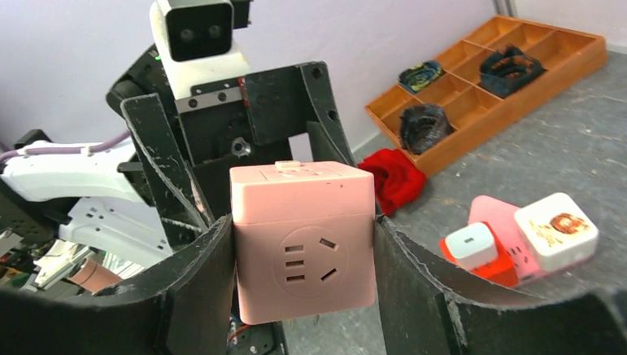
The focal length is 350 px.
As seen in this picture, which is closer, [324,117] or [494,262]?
[324,117]

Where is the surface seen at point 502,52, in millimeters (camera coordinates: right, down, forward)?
(329, -217, 613)

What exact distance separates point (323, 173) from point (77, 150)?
1.225 feet

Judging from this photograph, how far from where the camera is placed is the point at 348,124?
33.15 inches

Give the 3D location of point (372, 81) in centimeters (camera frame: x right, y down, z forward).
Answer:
(13.3, -21.8, 80.0)

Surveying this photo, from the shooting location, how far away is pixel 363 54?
764mm

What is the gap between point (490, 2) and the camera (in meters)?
0.773

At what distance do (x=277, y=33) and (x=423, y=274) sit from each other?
697 millimetres

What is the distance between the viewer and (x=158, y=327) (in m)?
0.064

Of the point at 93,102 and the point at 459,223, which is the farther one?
the point at 93,102

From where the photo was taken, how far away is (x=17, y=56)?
61.0cm

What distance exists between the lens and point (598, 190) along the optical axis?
44.3cm

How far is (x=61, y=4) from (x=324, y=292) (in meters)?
0.704

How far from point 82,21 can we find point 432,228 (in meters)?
0.684

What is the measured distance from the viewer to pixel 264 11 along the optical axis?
0.676 meters

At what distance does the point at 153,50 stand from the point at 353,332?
0.428 metres

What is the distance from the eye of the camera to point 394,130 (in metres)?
0.734

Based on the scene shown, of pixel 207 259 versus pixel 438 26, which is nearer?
pixel 207 259

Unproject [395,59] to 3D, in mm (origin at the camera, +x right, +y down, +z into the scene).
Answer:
(183, -263, 787)

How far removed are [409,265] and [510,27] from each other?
2.658ft

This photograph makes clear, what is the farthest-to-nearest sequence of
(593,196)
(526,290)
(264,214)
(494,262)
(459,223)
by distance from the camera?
(459,223), (593,196), (526,290), (494,262), (264,214)

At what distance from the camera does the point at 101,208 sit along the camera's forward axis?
48.8 cm

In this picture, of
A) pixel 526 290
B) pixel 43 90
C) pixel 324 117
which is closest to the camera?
pixel 324 117
